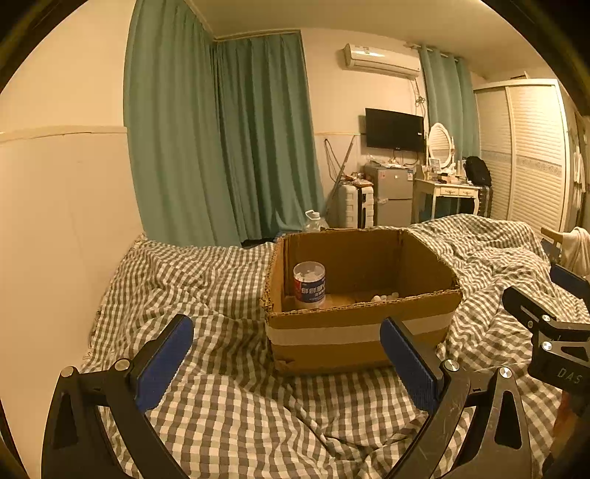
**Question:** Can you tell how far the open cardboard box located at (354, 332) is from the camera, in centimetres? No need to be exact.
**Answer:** ~25 cm

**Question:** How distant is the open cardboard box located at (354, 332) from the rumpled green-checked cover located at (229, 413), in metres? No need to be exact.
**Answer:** ~0.17 m

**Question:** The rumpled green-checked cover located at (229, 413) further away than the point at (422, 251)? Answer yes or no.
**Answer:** no

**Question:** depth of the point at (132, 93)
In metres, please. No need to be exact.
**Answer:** ~0.62 m

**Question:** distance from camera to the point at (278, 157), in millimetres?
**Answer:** ~2068 mm

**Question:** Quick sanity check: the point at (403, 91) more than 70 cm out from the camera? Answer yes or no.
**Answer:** yes

